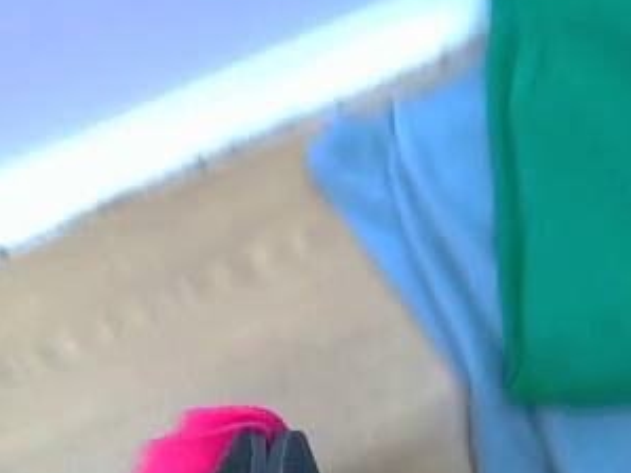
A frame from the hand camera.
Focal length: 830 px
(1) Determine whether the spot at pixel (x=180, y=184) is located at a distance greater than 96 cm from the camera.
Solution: no
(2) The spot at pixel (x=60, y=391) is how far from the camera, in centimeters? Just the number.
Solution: 41.7
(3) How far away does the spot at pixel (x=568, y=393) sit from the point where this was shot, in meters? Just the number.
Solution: 0.318
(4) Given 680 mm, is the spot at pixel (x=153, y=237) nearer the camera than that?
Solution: yes
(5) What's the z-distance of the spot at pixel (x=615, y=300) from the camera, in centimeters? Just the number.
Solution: 31.5
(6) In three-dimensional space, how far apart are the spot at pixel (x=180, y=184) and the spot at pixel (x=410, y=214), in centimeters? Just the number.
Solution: 12.7
